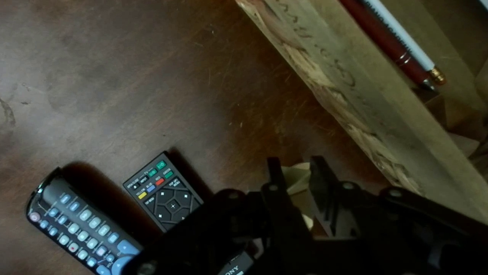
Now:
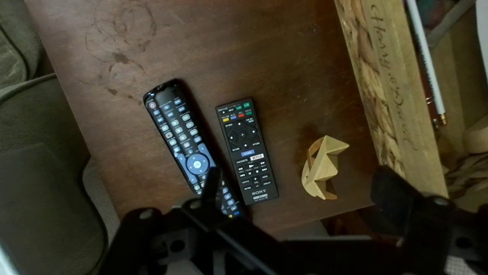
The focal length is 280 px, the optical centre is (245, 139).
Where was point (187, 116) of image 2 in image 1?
[85, 213]
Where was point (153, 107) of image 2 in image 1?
[36, 219]
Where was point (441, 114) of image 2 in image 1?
[431, 69]
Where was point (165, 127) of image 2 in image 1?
[64, 239]
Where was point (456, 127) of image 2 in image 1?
[461, 78]
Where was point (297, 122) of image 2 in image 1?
[244, 158]
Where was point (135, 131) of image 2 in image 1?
[42, 252]
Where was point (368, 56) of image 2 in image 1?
[282, 34]
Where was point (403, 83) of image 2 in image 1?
[338, 50]
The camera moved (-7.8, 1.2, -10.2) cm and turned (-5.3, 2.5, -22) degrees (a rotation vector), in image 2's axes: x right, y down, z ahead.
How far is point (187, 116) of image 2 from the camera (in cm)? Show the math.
Same point in image 1: (85, 213)
Lens distortion: small
Without the rotation = (85, 213) rotated by (5.3, -2.5, 22) degrees = (59, 120)
Disparity in x = 59 - 187 = -128 px
Pixels from centre = 59 - 245 = -186 px
Depth = (focal length * move right - pixels from centre * move ahead) / disparity = (280 * (-7.8) - (-186) * (-10.2)) / (-128) = (-2184 - 1897.2) / (-128) = -4081.2 / (-128) = 31.9 cm
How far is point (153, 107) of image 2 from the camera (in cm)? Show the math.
Same point in image 1: (36, 219)
Lens distortion: small
Without the rotation = (36, 219) rotated by (5.3, -2.5, 22) degrees = (8, 107)
Disparity in x = 8 - 153 = -145 px
Pixels from centre = 8 - 245 = -237 px
Depth = (focal length * move right - pixels from centre * move ahead) / disparity = (280 * (-7.8) - (-237) * (-10.2)) / (-145) = (-2184 - 2417.4) / (-145) = -4601.4 / (-145) = 31.7 cm
